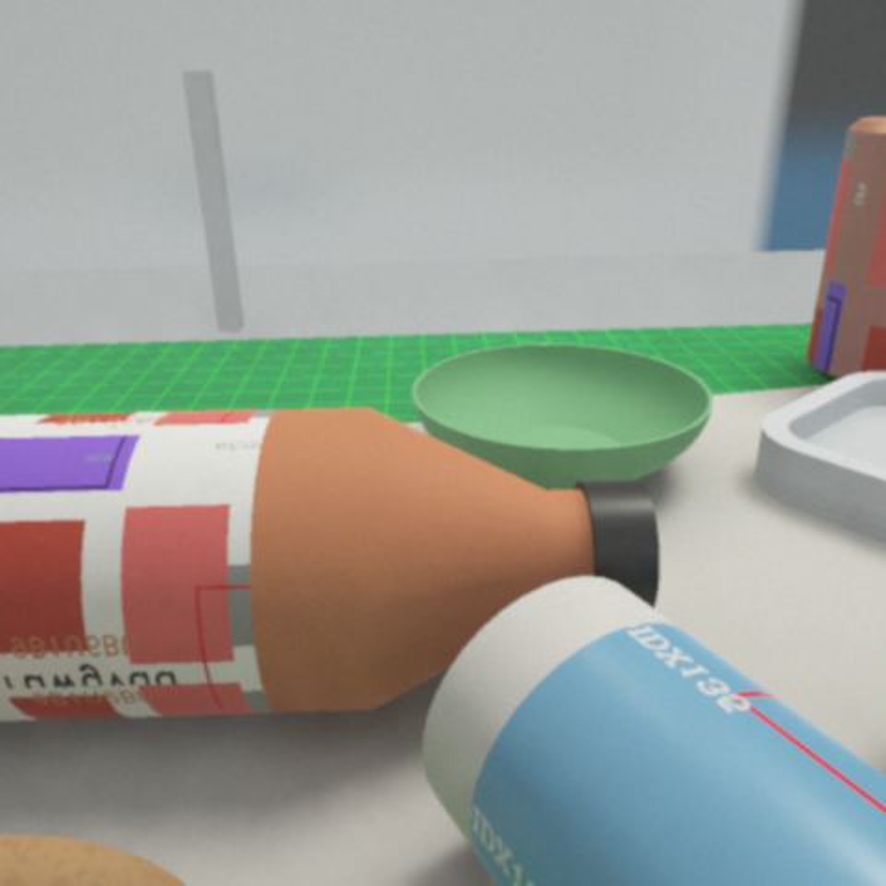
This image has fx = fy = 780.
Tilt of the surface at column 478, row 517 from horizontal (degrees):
46
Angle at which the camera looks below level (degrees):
24
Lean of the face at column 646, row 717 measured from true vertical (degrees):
74
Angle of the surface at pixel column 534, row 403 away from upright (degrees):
53
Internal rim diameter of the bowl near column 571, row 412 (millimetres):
100
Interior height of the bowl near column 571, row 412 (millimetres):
26
